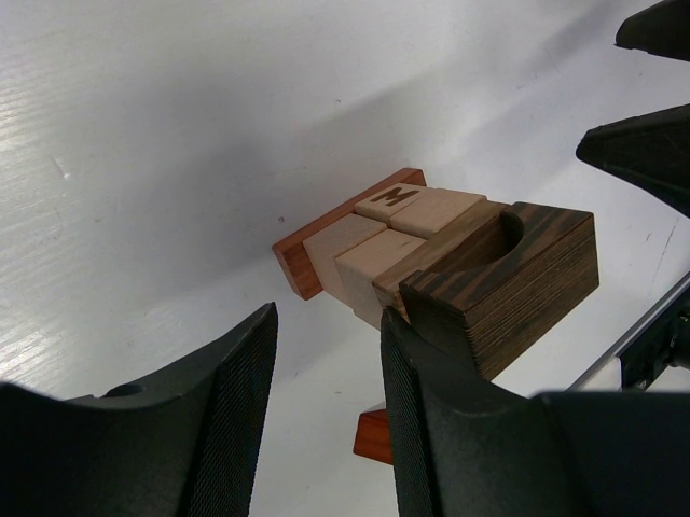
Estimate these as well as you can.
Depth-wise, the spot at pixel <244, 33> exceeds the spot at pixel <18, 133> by 3 cm.
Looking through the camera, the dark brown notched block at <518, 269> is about 12 cm away.
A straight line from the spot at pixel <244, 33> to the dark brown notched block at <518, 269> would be 15 cm long.
